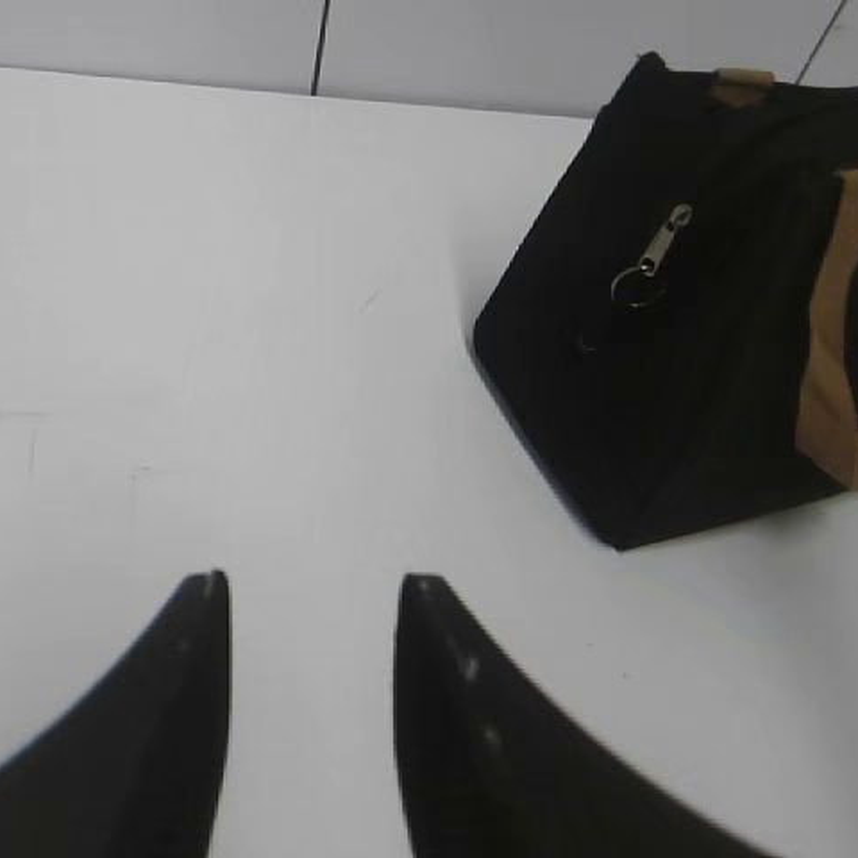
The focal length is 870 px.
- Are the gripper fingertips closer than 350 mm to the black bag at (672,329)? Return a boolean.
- True
